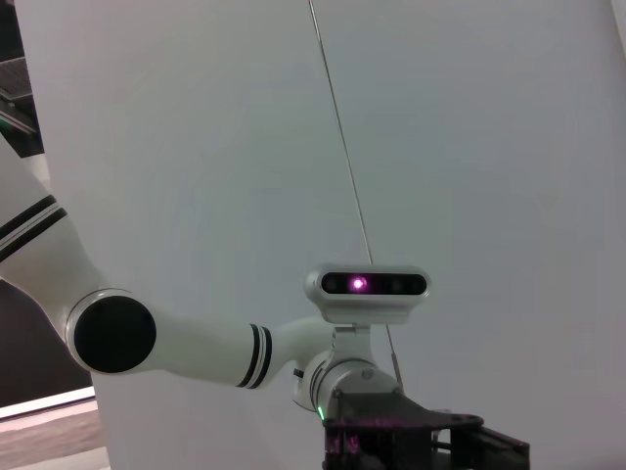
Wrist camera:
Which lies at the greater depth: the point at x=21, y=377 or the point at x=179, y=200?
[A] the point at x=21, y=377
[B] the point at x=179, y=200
A
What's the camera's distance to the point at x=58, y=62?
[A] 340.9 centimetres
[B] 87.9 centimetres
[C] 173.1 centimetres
B
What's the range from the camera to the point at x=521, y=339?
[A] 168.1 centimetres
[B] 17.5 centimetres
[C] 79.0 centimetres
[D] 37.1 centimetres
C
